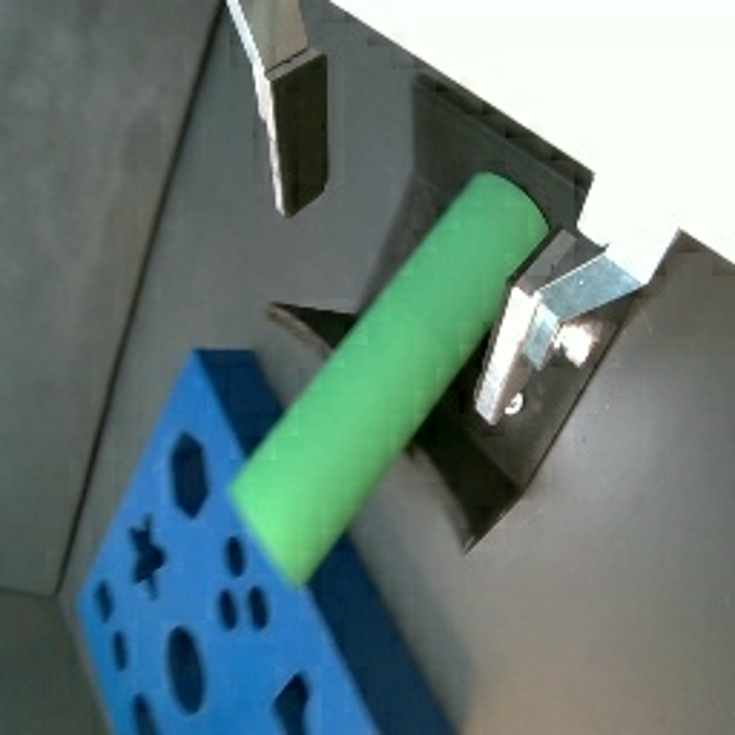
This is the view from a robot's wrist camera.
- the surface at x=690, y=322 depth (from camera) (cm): 18.3
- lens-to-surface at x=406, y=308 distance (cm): 18.1
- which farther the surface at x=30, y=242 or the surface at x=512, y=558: surface at x=30, y=242
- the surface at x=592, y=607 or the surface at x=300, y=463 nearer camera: surface at x=300, y=463
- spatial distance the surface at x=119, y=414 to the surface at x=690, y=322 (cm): 44.4
